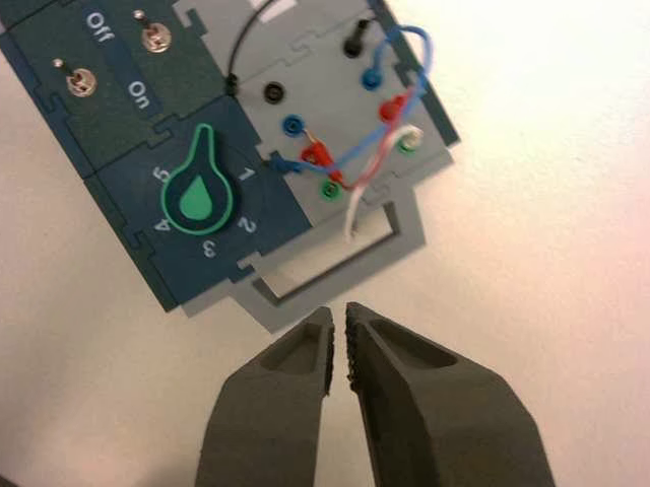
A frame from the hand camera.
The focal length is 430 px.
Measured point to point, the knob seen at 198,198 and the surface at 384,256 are 12.0cm apart.
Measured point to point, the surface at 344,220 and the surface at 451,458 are 21.2cm apart.
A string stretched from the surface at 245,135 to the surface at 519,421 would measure 23.4cm.
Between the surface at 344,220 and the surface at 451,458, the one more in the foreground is the surface at 451,458.
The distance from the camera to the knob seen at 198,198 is 25.0cm.
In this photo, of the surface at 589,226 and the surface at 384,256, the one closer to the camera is the surface at 384,256.
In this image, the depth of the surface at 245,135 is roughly 26.8cm.
